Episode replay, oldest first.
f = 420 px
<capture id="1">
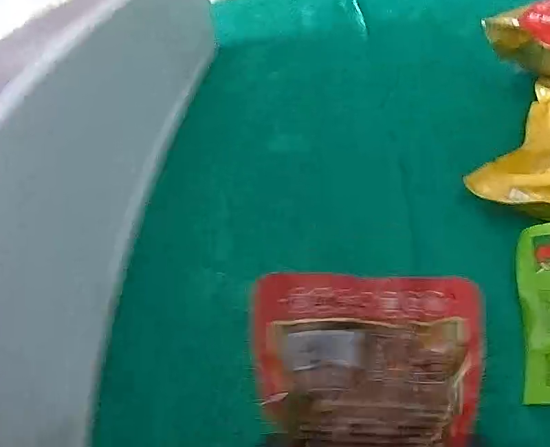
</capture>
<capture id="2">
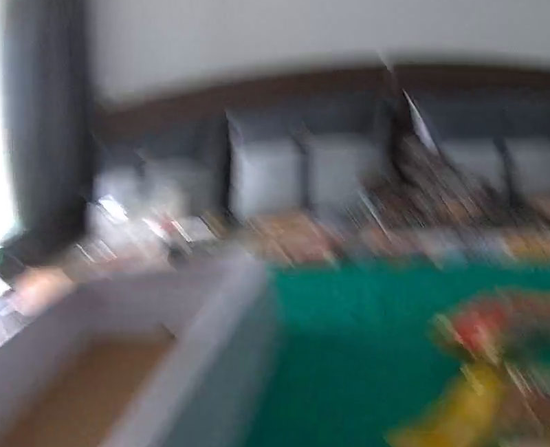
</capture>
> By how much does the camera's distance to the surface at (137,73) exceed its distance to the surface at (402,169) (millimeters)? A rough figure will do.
390 mm.
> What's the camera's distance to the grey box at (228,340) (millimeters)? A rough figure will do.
Somewhere near 349 mm.
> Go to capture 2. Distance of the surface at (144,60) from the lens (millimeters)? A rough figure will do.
That's 1790 mm.
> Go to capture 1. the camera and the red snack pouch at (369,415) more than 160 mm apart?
No.
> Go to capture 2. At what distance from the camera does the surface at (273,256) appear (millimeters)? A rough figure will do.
It's about 1020 mm away.
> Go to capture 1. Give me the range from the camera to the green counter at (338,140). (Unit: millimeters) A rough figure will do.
Somewhere near 226 mm.
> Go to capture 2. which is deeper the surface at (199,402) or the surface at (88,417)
The more distant is the surface at (88,417).
